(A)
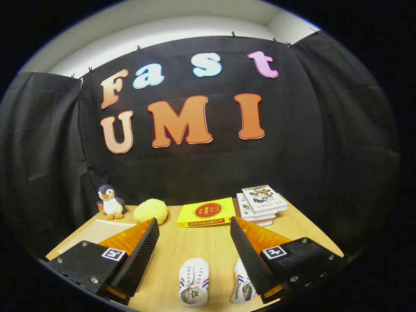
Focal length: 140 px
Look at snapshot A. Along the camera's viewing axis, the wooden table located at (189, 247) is 15.6 inches out.
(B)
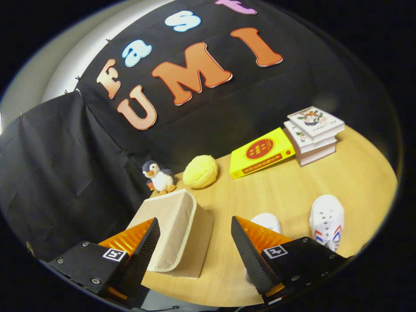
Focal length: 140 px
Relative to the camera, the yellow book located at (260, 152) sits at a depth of 19.8 inches.
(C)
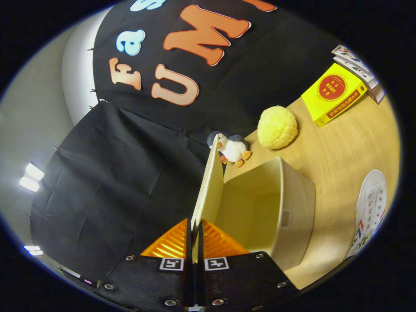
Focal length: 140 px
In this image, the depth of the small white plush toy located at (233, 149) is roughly 25.5 inches.
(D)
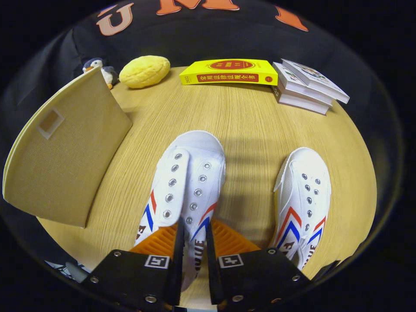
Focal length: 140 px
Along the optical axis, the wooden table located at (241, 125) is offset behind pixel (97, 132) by 3.0 inches.
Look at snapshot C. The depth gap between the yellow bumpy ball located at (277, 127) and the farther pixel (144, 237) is 12.6 inches.
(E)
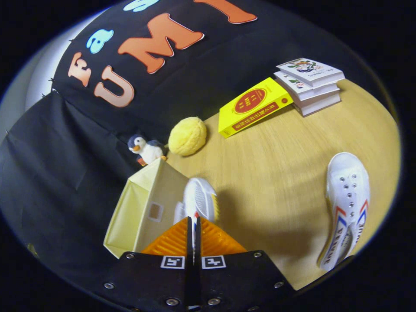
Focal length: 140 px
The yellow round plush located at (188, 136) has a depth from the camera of 19.2 inches.
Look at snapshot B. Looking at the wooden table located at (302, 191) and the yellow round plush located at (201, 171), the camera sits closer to the wooden table.
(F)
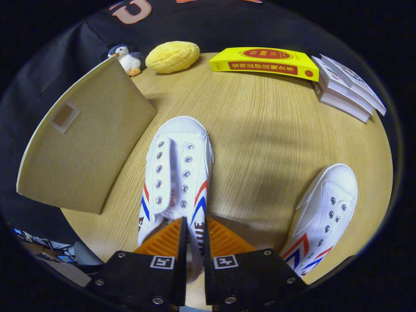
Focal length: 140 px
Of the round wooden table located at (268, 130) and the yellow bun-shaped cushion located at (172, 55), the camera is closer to the round wooden table.
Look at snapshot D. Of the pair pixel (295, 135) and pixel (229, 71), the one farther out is pixel (229, 71).
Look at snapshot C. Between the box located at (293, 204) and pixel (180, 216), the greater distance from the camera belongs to pixel (180, 216).
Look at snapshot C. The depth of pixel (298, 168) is 14.4 inches.
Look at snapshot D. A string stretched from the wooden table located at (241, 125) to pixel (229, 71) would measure 7.2 inches.
